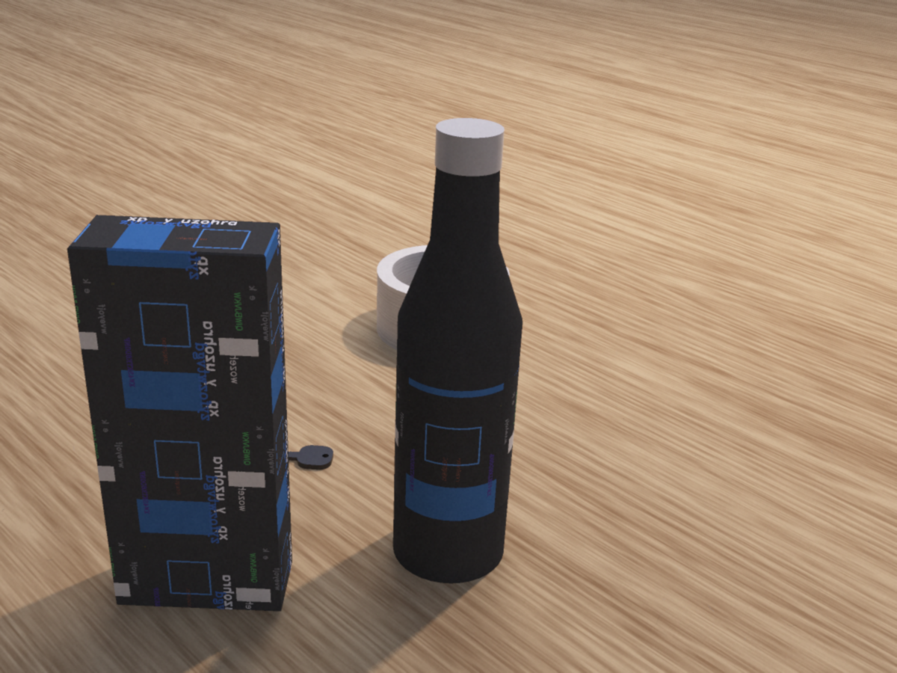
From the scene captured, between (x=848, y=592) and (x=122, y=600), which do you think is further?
(x=848, y=592)

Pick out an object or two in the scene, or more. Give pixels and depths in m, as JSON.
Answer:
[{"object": "box", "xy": [187, 407], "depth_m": 0.456}]

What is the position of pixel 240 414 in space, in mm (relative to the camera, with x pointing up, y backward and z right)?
(-34, -457, -92)

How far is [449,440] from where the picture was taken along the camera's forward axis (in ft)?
1.619

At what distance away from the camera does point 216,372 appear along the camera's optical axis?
0.447m

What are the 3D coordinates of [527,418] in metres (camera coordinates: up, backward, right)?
(-0.054, -0.679, 0.052)

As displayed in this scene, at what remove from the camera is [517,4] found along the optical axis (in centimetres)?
203.4

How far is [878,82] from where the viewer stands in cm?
156.8

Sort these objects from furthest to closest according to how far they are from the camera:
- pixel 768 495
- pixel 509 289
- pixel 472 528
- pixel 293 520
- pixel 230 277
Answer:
1. pixel 768 495
2. pixel 293 520
3. pixel 472 528
4. pixel 509 289
5. pixel 230 277

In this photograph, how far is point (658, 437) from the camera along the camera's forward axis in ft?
2.181

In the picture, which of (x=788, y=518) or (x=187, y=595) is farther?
(x=788, y=518)

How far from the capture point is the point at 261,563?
0.496 metres

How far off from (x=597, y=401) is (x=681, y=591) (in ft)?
0.616

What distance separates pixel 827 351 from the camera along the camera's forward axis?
0.781 meters

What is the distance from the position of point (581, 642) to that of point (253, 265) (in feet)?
0.789

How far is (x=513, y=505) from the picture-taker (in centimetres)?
59.5

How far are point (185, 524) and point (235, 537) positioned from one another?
0.024 metres

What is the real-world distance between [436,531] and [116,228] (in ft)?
0.696
